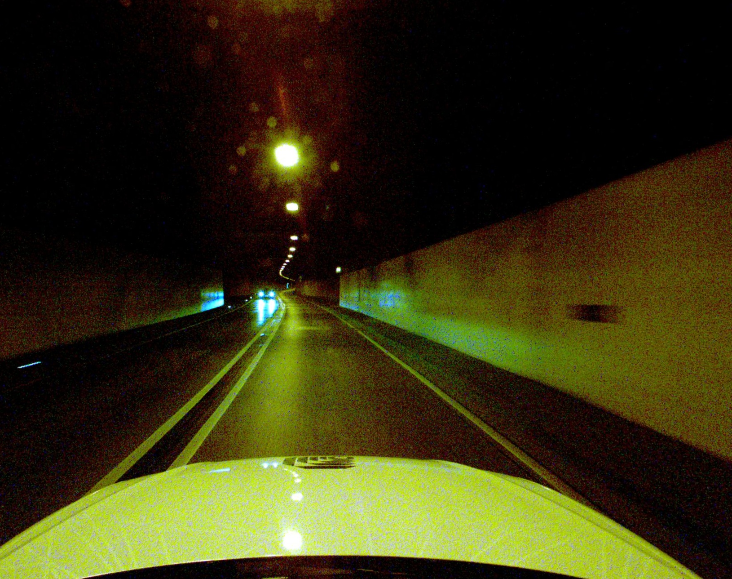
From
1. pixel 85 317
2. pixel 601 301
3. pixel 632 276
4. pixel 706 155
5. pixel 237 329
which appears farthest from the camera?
pixel 237 329

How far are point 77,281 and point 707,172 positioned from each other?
1261cm

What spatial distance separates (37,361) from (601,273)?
9.53 m

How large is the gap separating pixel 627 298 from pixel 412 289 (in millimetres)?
9536

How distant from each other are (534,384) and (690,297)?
103 inches

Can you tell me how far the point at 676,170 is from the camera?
4483 mm

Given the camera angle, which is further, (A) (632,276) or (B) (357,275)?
(B) (357,275)

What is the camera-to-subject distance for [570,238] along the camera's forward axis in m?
6.20

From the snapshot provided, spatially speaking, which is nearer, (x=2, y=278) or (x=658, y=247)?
(x=658, y=247)

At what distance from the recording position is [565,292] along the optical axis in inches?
248

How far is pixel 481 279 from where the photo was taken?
9074 millimetres

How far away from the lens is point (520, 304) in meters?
7.47

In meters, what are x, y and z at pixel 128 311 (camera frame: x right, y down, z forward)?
(-8.30, 0.77, 14.21)

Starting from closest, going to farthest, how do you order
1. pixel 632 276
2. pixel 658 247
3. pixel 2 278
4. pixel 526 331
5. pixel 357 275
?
pixel 658 247
pixel 632 276
pixel 526 331
pixel 2 278
pixel 357 275

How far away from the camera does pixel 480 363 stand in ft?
27.2

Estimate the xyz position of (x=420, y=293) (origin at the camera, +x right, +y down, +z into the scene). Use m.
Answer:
(1.54, 0.13, 13.61)

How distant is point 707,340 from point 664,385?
0.66 metres

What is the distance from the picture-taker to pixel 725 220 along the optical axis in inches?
158

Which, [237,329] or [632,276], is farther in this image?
[237,329]

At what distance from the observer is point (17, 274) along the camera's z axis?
8.37 m

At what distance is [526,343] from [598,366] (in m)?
1.77

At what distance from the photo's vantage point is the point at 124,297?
1389 centimetres

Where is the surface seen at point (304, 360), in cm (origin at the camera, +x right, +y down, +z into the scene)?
(-136, 150, 916)
